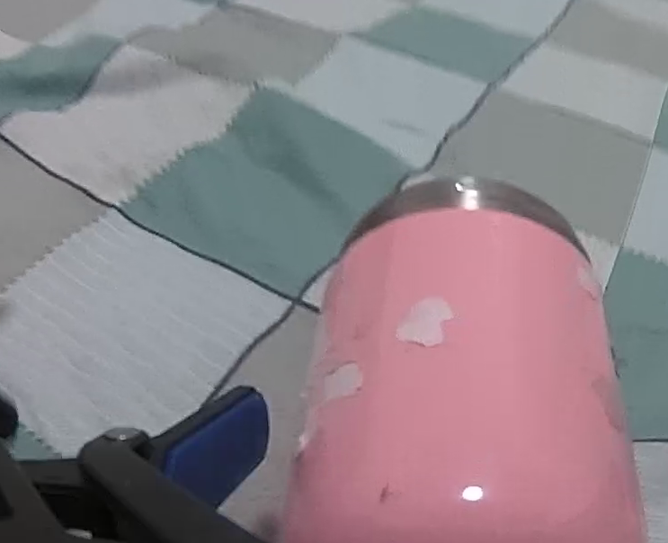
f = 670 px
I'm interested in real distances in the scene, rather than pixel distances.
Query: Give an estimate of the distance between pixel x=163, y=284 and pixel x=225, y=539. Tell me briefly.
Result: distance from pixel x=163, y=284 to pixel x=225, y=539 is roughly 7.4 inches
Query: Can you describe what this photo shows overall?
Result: A shiny pink cup or tumbler with a silver metal end rests on a patchwork-patterned cloth in green, white and grey-beige. The pink surface has some pale, worn-looking patches. Part of a dark gripper shows at the lower left.
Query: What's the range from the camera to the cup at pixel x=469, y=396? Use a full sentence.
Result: The distance between the lens and the cup at pixel x=469, y=396 is 4.9 inches.
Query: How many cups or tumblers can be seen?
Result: Just one
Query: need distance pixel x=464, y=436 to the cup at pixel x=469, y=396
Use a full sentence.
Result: Going straight from pixel x=464, y=436 to the cup at pixel x=469, y=396 covers 0.4 inches.
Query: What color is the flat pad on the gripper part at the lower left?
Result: The pad is blue.
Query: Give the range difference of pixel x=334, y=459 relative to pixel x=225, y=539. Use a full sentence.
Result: Measured from the camera, pixel x=334, y=459 sits behind pixel x=225, y=539 by 2.1 inches.
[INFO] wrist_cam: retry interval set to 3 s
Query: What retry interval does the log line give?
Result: The retry interval is 3 s.
